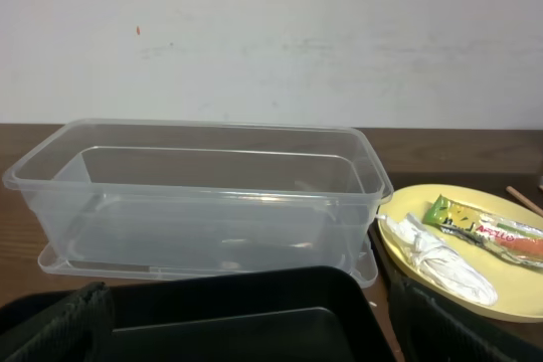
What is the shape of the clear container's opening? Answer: The opening of the clear container is rectangular with rounded corners.
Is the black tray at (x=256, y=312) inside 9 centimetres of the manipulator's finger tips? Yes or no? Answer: No
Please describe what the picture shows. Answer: The picture shows a clear plastic container on a dark wooden surface, with a black tray in front of it and, to the right, a plate holding a white cloth-like item and a colourful packet.
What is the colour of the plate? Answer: The plate is yellow.
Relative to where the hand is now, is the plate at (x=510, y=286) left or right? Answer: I'd say right.
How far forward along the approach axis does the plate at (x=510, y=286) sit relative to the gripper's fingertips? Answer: 15.0 centimetres ahead.
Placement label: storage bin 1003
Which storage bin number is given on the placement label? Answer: The placement label gives storage bin number 1003.
